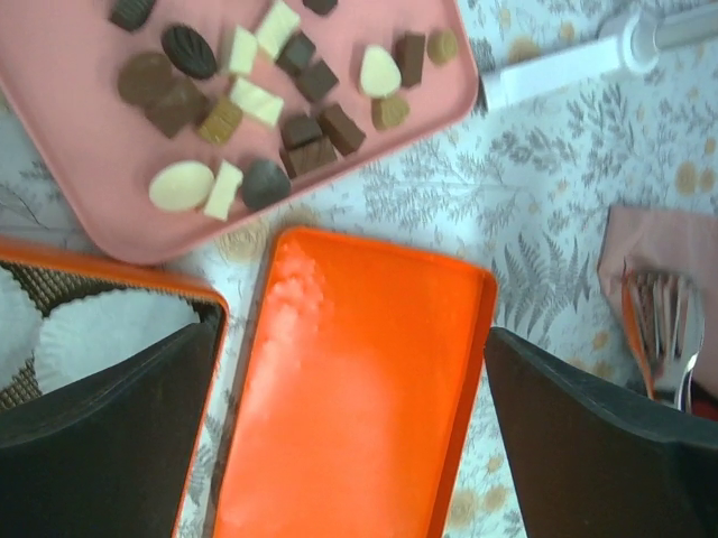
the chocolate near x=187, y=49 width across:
2.4 centimeters
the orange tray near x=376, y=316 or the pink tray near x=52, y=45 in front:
The pink tray
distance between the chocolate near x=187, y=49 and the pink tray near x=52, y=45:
7.4 centimeters
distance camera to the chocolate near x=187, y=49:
28.8 centimeters
